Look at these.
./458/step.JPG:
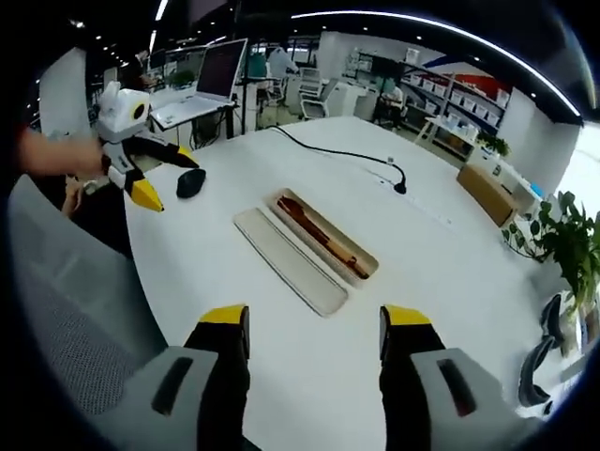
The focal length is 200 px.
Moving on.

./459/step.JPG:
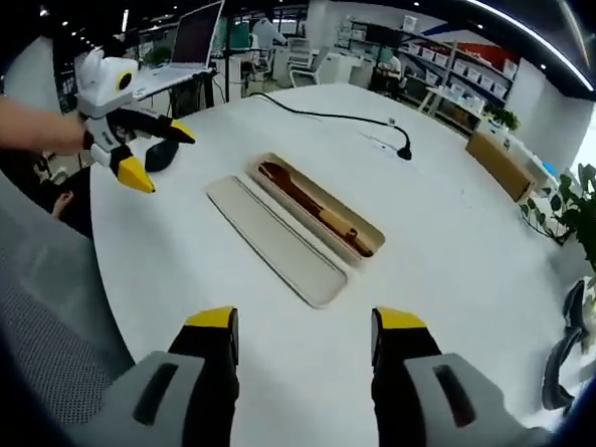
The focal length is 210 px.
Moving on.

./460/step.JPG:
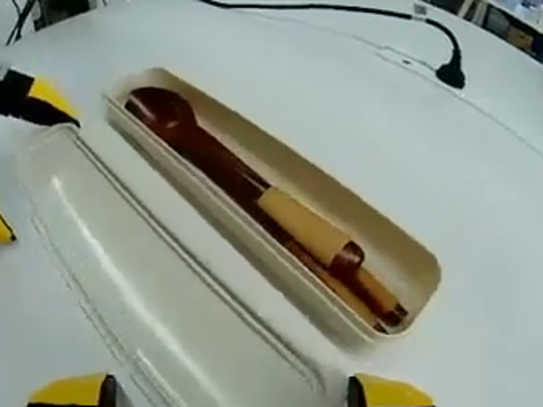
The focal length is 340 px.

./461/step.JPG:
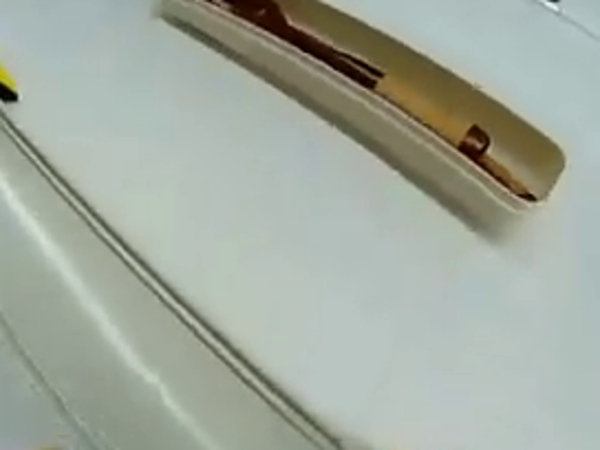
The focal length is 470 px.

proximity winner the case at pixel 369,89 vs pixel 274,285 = pixel 274,285
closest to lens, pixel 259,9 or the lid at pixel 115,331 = lid at pixel 115,331
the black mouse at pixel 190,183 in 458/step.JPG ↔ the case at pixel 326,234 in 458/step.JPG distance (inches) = 12.4
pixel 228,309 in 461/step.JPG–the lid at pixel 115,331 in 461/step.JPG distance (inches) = 1.5
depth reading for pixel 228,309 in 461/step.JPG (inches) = 5.8
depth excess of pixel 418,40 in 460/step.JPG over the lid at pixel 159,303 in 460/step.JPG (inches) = 11.9
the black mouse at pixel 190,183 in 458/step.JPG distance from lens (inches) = 14.7
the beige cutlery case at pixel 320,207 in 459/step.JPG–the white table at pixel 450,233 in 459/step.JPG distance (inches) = 9.3
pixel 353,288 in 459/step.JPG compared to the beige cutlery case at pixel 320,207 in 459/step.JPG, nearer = pixel 353,288 in 459/step.JPG
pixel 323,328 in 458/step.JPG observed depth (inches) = 9.1
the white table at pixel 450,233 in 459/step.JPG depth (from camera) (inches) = 11.6
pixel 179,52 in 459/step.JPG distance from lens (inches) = 20.0
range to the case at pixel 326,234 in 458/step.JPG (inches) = 13.1
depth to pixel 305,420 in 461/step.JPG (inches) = 5.1
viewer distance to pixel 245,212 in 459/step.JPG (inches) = 11.2
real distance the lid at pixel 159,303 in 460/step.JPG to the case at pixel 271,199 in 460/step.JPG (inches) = 2.8
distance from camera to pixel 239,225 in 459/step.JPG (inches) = 10.6
